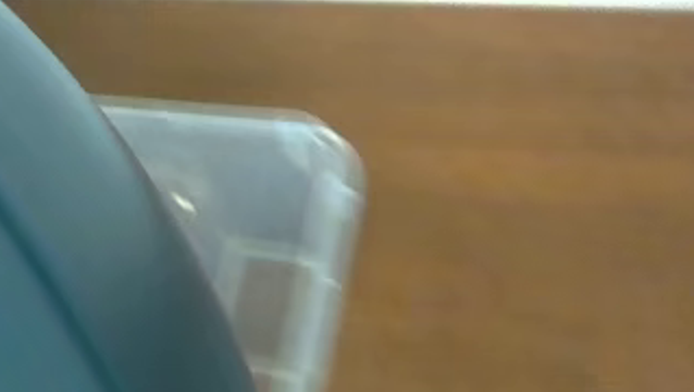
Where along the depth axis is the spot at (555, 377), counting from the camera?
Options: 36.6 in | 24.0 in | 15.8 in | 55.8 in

15.8 in

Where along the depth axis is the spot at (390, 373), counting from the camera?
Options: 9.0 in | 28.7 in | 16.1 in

16.1 in

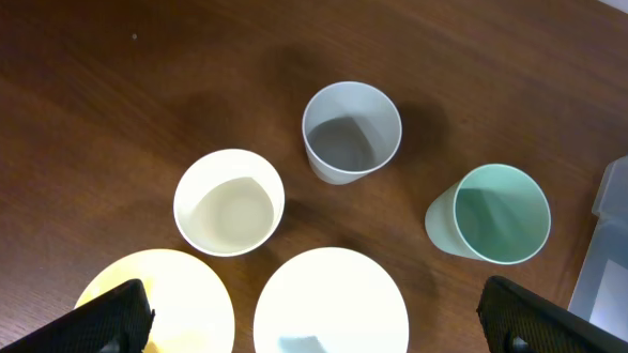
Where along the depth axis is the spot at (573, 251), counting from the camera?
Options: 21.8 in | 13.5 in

13.5 in

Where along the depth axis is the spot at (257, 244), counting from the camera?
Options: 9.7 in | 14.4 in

9.7 in

